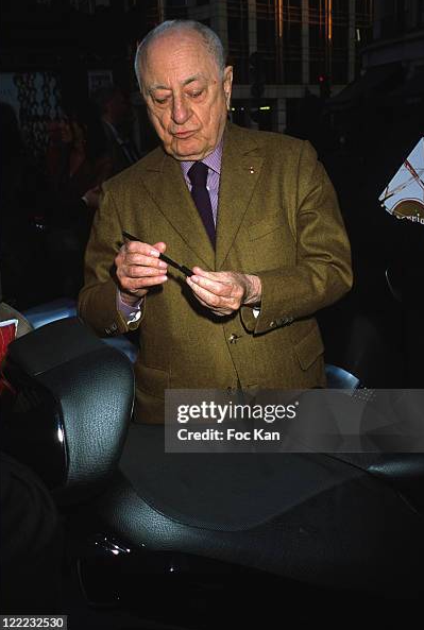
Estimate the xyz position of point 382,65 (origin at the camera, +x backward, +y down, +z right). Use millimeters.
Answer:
(-10637, -4102, 2793)

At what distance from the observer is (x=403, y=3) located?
2.96m

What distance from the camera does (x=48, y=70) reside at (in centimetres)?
705

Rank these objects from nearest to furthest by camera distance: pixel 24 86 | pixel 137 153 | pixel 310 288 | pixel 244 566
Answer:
pixel 244 566
pixel 310 288
pixel 137 153
pixel 24 86

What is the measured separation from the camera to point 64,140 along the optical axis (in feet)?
14.2

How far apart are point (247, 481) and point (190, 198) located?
83 centimetres

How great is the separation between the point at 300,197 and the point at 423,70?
381 inches

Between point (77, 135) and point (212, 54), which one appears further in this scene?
point (77, 135)

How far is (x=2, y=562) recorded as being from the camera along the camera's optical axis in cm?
56

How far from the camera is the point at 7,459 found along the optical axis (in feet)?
2.12

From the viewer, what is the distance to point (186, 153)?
5.22 feet

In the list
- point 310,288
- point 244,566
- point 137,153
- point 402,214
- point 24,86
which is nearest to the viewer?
point 244,566

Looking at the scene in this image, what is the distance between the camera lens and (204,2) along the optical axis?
302cm

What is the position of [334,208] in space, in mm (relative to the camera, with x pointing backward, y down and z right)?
(-1602, -263, 302)

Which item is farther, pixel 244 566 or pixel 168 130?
pixel 168 130

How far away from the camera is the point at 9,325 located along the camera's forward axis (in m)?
1.13

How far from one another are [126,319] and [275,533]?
76cm

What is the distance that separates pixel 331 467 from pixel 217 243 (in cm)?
69

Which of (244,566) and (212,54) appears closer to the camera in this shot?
(244,566)

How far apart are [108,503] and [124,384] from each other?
22 centimetres

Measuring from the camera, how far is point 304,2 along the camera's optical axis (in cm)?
1180

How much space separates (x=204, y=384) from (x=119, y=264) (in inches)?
14.9

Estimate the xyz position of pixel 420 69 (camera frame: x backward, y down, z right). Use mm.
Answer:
(-11027, -4180, 3547)
